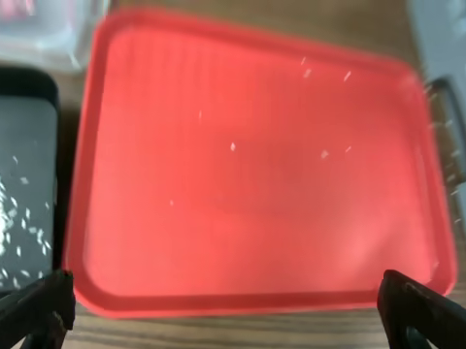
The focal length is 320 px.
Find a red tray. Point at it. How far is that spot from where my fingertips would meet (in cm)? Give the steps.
Where the fingertips would meet: at (225, 286), depth ~ 9.5 cm
Red tray: at (257, 194), depth ~ 32.0 cm
Ahead = object depth - fingertip depth = 32.0 - 9.5 = 22.5 cm
Right of the fingertips ~ 3.1 cm
Down from the fingertips ~ -1.5 cm
Distance = sqrt(ahead**2 + right**2 + down**2) = sqrt(22.5**2 + 3.1**2 + (-1.5)**2) = 22.8 cm
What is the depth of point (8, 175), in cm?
26.1
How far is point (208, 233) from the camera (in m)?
0.295
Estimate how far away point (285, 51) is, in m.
0.374
